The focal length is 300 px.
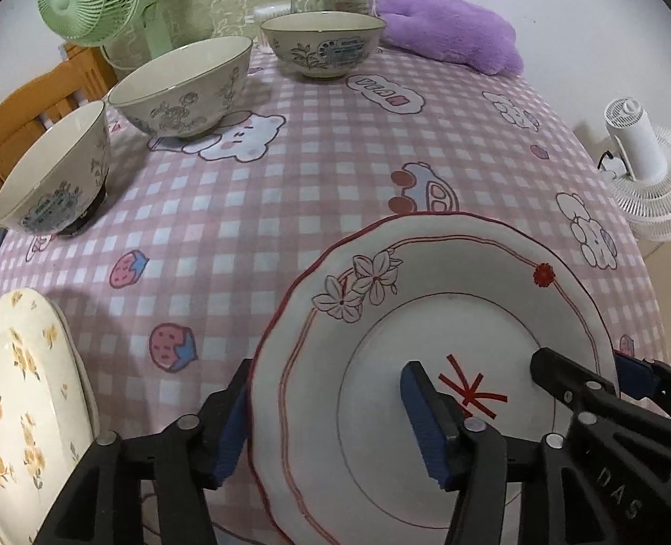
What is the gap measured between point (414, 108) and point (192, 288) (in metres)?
0.243

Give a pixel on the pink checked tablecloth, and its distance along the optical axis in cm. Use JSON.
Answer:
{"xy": [308, 194], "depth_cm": 18.2}

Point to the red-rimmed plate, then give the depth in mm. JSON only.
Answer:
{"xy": [451, 338], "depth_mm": 132}

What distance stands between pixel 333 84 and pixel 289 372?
28.3cm

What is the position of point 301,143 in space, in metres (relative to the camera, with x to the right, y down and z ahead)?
(-0.025, -0.099, 0.209)

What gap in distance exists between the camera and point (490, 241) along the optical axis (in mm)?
130

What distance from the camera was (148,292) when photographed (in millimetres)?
148

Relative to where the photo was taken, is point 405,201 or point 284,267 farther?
point 405,201

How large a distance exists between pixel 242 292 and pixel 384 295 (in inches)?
2.87

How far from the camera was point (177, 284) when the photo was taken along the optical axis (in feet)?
0.495

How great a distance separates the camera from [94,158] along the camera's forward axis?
0.463 feet

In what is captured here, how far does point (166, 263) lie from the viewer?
0.515ft

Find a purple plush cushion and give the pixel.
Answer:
(451, 33)

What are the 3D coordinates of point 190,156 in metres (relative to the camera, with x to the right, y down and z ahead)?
(-0.117, -0.096, 0.206)

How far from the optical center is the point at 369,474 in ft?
0.337

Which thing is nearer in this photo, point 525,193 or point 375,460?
point 375,460

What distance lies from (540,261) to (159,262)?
0.215 metres

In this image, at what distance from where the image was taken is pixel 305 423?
0.329 ft

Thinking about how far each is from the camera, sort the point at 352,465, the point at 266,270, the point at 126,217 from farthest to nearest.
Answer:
the point at 126,217 → the point at 266,270 → the point at 352,465

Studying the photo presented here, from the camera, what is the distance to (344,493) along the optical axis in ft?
0.306
